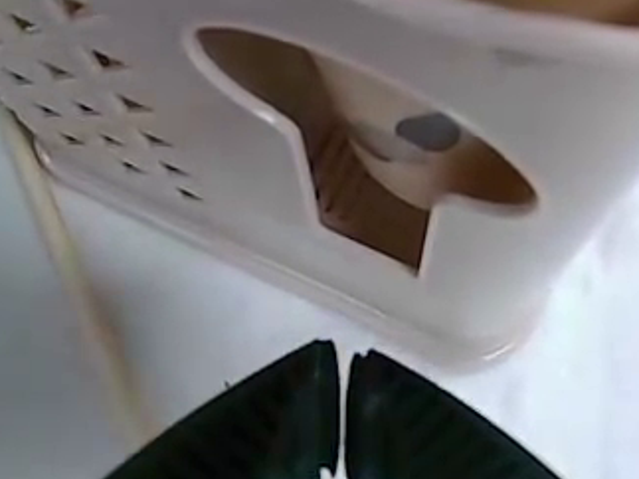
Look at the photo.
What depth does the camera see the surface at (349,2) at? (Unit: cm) 9
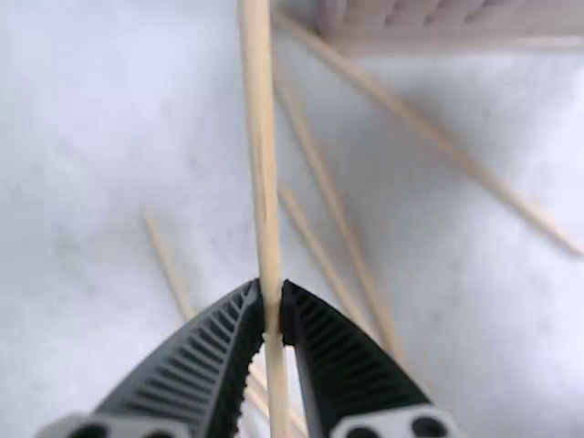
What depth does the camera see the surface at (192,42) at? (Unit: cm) 18
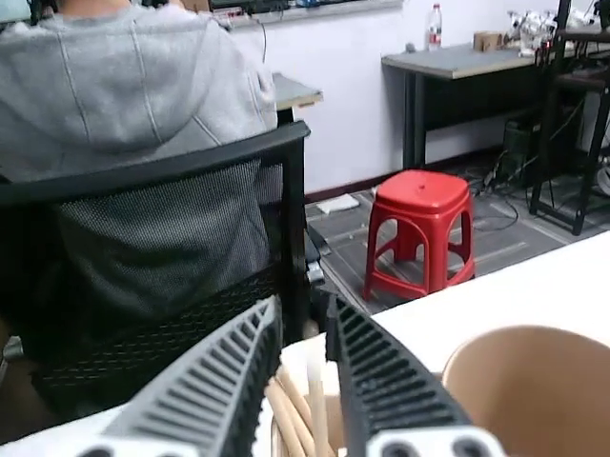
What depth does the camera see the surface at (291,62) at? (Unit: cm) 169
